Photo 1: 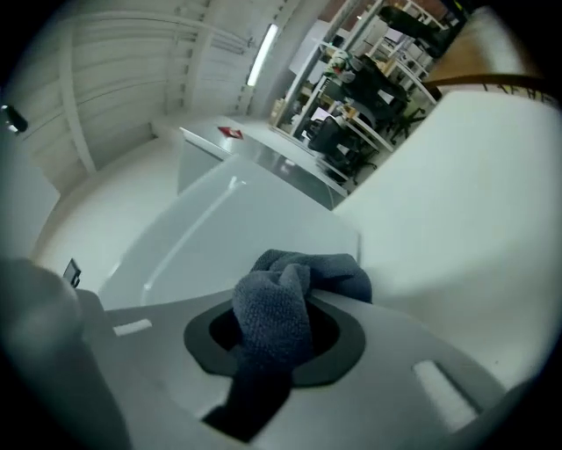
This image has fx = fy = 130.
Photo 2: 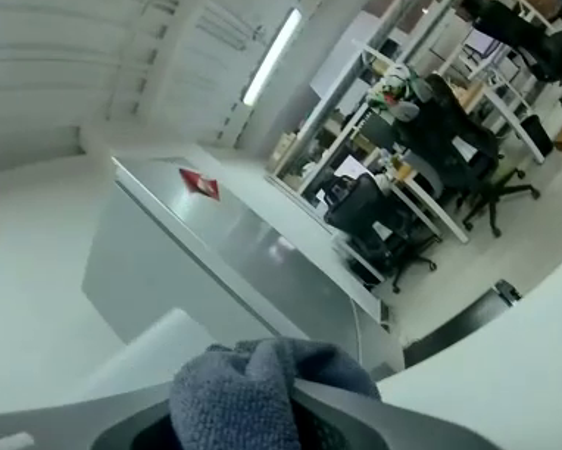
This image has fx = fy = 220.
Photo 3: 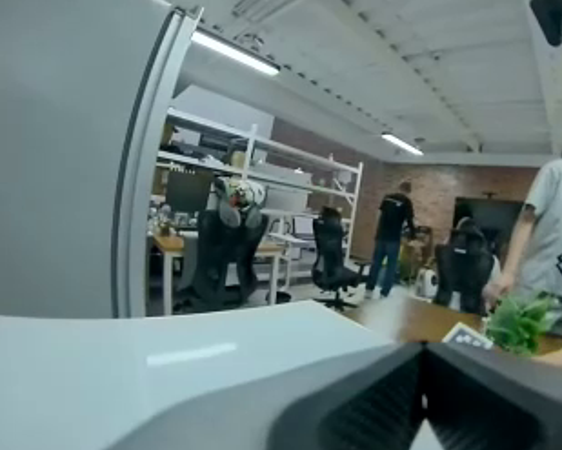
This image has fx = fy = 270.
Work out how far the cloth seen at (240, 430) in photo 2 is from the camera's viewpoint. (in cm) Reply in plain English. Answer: Looks like 4.9 centimeters.
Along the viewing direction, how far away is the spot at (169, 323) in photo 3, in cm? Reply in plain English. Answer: That's 31.9 centimeters.
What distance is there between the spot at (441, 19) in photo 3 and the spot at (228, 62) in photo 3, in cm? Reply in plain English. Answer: That's roughly 243.5 centimeters.
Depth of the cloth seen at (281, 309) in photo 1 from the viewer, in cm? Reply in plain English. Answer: Approximately 5.9 centimeters.
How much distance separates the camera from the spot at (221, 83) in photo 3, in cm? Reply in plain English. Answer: The depth is 326.4 centimeters.
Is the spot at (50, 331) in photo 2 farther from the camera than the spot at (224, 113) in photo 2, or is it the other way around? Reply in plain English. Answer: The spot at (224, 113) in photo 2, it's more distant.
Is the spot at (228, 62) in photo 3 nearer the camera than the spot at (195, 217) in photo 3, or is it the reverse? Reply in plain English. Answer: Looks like the spot at (195, 217) in photo 3.
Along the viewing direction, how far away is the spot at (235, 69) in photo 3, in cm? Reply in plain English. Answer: 328.1 centimeters, roughly.
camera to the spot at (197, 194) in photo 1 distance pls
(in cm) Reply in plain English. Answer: About 13.8 centimeters from the camera.
